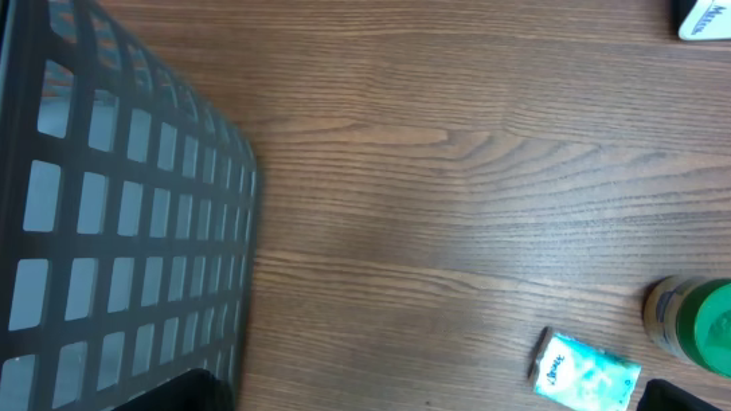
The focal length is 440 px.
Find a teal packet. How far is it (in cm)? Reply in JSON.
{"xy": [585, 378], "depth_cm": 34.3}
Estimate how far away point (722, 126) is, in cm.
36.7
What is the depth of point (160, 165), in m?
0.229
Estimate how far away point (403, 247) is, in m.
0.386
